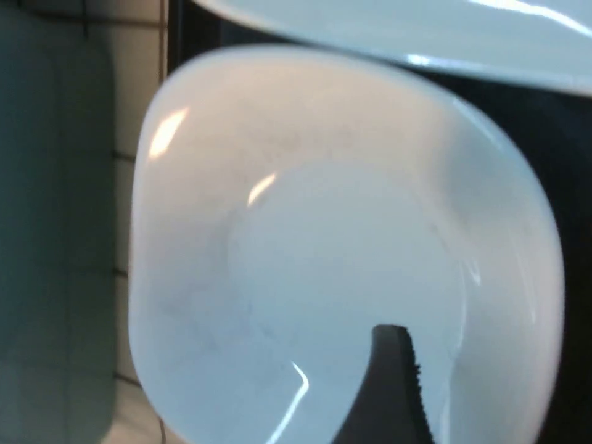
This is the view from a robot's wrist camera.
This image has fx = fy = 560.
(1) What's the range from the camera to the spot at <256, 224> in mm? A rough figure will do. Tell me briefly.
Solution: Somewhere near 182mm.
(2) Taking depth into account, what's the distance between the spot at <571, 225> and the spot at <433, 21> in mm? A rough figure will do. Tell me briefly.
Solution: Roughly 60mm.
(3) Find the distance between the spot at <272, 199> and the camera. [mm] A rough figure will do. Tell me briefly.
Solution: Roughly 177mm.
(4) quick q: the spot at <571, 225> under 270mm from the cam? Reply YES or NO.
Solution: YES
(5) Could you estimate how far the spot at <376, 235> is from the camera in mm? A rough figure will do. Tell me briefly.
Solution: About 160mm from the camera.
